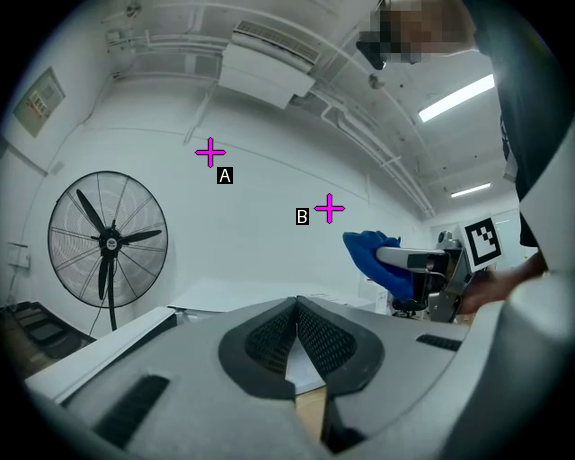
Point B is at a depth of 1.66 meters.
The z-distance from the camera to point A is 1.09 meters.
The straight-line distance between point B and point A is 1.46 meters.
